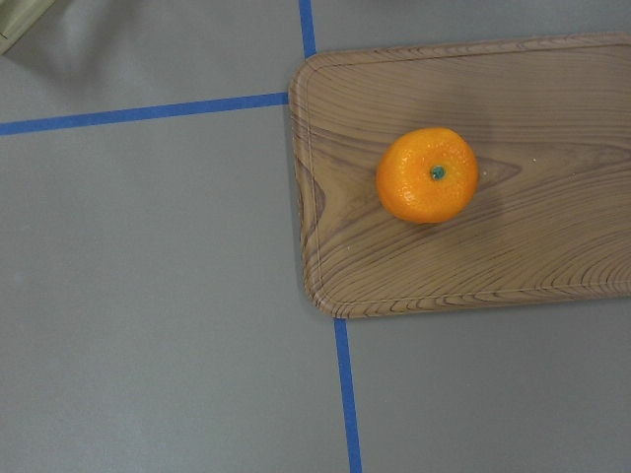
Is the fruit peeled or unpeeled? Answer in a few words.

unpeeled

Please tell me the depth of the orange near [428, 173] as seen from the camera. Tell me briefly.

Approximately 32.2 cm.

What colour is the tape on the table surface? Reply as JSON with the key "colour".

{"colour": "blue"}

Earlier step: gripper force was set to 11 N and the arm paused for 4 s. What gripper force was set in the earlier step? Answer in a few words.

11 N

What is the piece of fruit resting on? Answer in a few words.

a wood-grain tray

